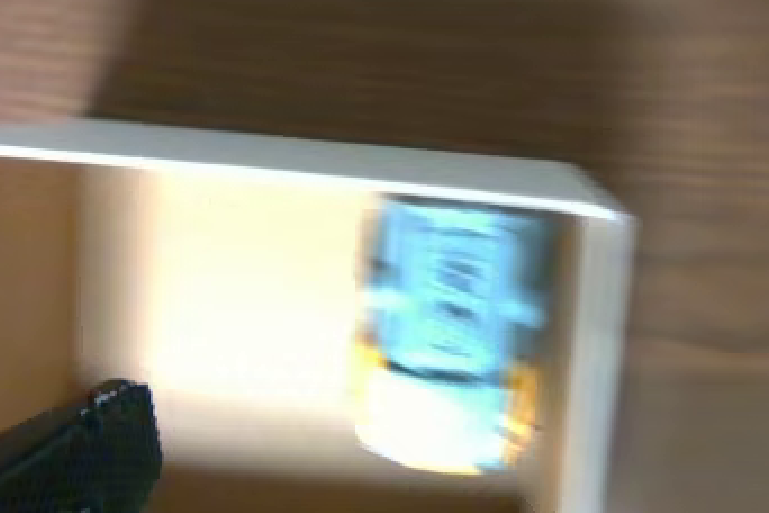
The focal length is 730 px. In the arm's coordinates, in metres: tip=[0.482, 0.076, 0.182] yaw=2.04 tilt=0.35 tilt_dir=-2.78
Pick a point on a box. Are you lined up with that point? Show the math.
Box: at (82, 250)
Where the gripper would land: (477, 270)
Offset right in the image ≈ -0.151 m
Offset up in the image ≈ -0.008 m (measured parallel to the ground, though from here the point appears above the landing spot)
Image right, in the arm's axes = (cos(yaw), sin(yaw)) = (cos(2.04), sin(2.04)) = (-0.452, 0.892)
Image up, in the arm's axes = (-sin(yaw), cos(yaw)) = (-0.892, -0.452)
Move = offset right × image right + offset up × image up = -0.151 × (-0.452, 0.892) + (-0.008) × (-0.892, -0.452) = (0.075, -0.131) m
Goal = tip + move = (0.482, 0.076) + (0.075, -0.131) = (0.557, -0.055) m
Length of the move = √(0.075² + (-0.131)²) = 0.151 m
Lined up (within 0.02 m)? 0.151 ≥ 0.02, so no
